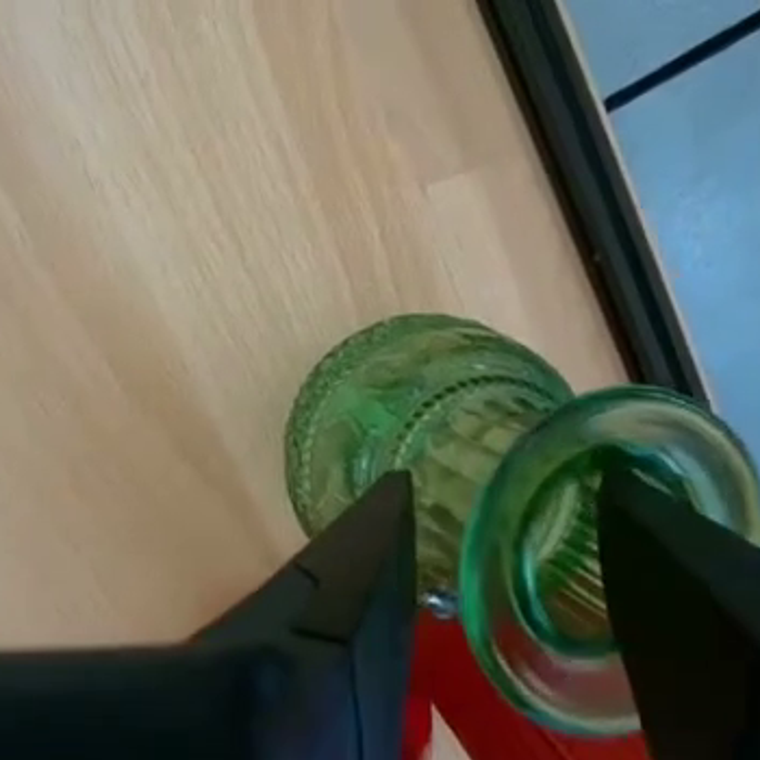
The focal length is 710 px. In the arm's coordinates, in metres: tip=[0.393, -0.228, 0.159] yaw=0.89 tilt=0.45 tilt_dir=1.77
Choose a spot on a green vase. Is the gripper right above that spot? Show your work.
Green vase: at (435, 400)
Where the gripper would land: (501, 512)
Gap right in the image ~ 0.003 m
Gap up in the image ~ 0.017 m
Image right, in the arm's axes = (cos(yaw), sin(yaw)) = (cos(0.89), sin(0.89)) = (0.629, 0.777)
Image up, in the arm's axes = (-sin(yaw), cos(yaw)) = (-0.777, 0.629)
Move = gap right * image right + gap up * image up = 0.003 * (0.629, 0.777) + 0.017 * (-0.777, 0.629) = (-0.011, 0.013) m
Goal = tip + move = (0.393, -0.228) + (-0.011, 0.013) = (0.382, -0.215) m
Distance to move = sqrt((-0.011)**2 + 0.013**2) = 0.017 m
Lined up (within 0.02 m)? 0.017 < 0.02, so yes
